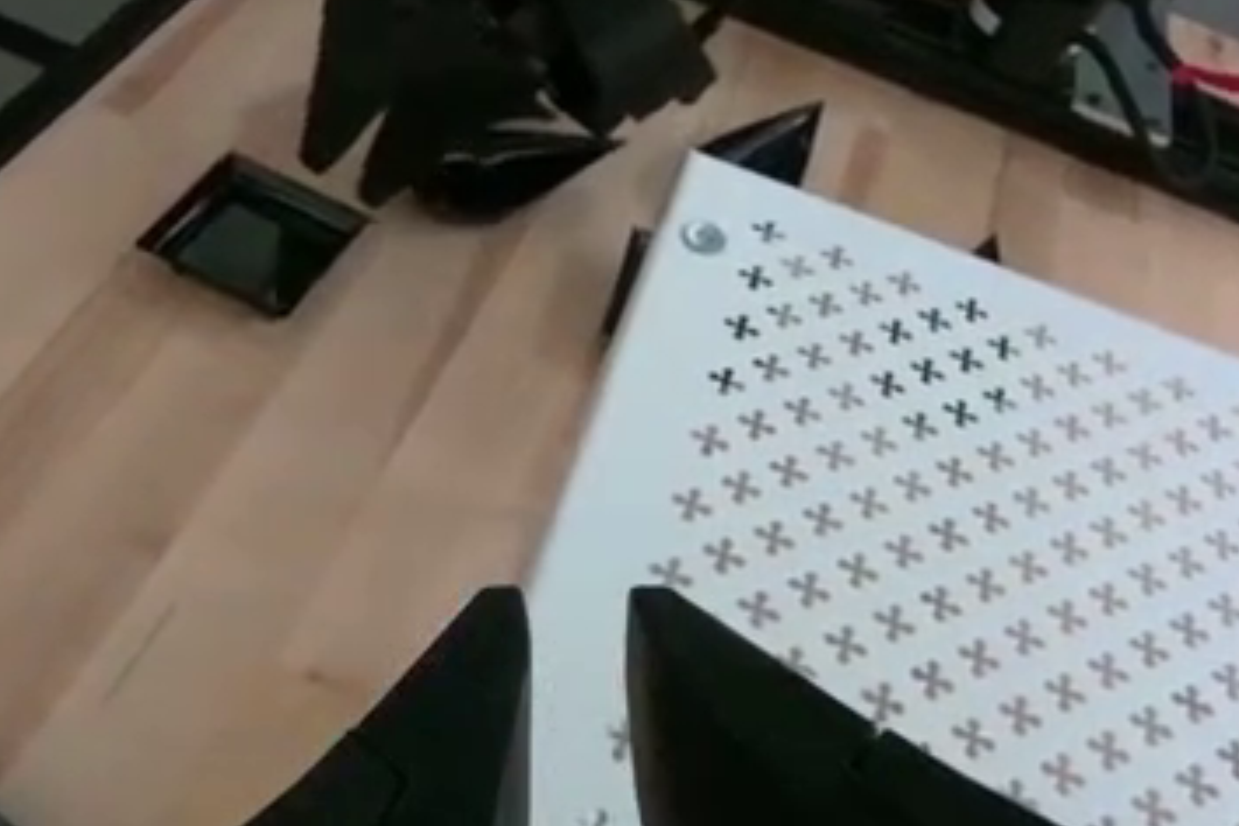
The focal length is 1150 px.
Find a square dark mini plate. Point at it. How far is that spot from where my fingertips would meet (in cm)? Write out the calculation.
Where the fingertips would meet: pixel (606, 649), depth ~ 10.9 cm
Square dark mini plate: pixel (257, 232), depth ~ 42.3 cm
Forward = object depth - fingertip depth = 42.3 - 10.9 = 31.4 cm
Right of the fingertips ~ -9.9 cm
Down from the fingertips ~ -10.1 cm
Total distance = sqrt(forward**2 + right**2 + down**2) = sqrt(31.4**2 + (-9.9)**2 + (-10.1)**2) = 34.4 cm
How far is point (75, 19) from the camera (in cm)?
173.6
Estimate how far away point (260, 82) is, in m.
0.485
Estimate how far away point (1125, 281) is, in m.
0.515
